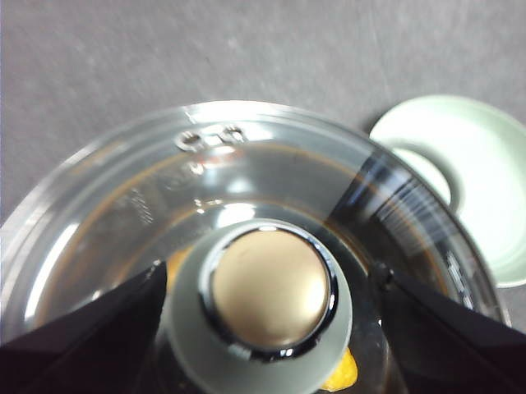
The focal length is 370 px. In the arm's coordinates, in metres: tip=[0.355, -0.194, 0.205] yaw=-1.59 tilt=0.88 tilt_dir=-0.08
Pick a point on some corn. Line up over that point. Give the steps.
Corn: pixel (344, 378)
Going straight down, the gripper lands at: (268, 272)
Error right in the picture ≈ 0.052 m
Error up in the picture ≈ -0.026 m
Picture right, in the arm's axes = (cos(yaw), sin(yaw)) = (cos(-1.59), sin(-1.59)) = (-0.019, -1.000)
Picture up, in the arm's axes = (-sin(yaw), cos(yaw)) = (1.000, -0.019)
Move = error right · picture right + error up · picture up = 0.052 · (-0.019, -1.000) + (-0.026) · (1.000, -0.019) = (-0.027, -0.052) m
Goal = tip + move = (0.355, -0.194) + (-0.027, -0.052) = (0.328, -0.246) m
Length of the move = √((-0.027)² + (-0.052)²) = 0.059 m
Lined up before moving (within 0.02 m)? 0.059 ≥ 0.02, so no
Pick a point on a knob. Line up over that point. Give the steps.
Knob: pixel (267, 290)
Going straight down, the gripper lands at: (268, 272)
Error right in the picture ≈ -0.001 m
Error up in the picture ≈ -0.009 m
Picture right, in the arm's axes = (cos(yaw), sin(yaw)) = (cos(-1.59), sin(-1.59)) = (-0.019, -1.000)
Picture up, in the arm's axes = (-sin(yaw), cos(yaw)) = (1.000, -0.019)
Move = error right · picture right + error up · picture up = -0.001 · (-0.019, -1.000) + (-0.009) · (1.000, -0.019) = (-0.009, 0.001) m
Goal = tip + move = (0.355, -0.194) + (-0.009, 0.001) = (0.346, -0.193) m
Length of the move = √((-0.009)² + 0.001²) = 0.009 m
Lined up before moving (within 0.02 m)? 0.009 < 0.02, so yes
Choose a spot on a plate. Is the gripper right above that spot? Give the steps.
Plate: pixel (468, 181)
Going straight down, the gripper lands at: (268, 272)
Error right in the picture ≈ 0.214 m
Error up in the picture ≈ 0.156 m
Picture right, in the arm's axes = (cos(yaw), sin(yaw)) = (cos(-1.59), sin(-1.59)) = (-0.019, -1.000)
Picture up, in the arm's axes = (-sin(yaw), cos(yaw)) = (1.000, -0.019)
Move = error right · picture right + error up · picture up = 0.214 · (-0.019, -1.000) + 0.156 · (1.000, -0.019) = (0.152, -0.217) m
Goal = tip + move = (0.355, -0.194) + (0.152, -0.217) = (0.507, -0.411) m
Length of the move = √(0.152² + (-0.217)²) = 0.265 m
Lined up (within 0.02 m)? 0.265 ≥ 0.02, so no
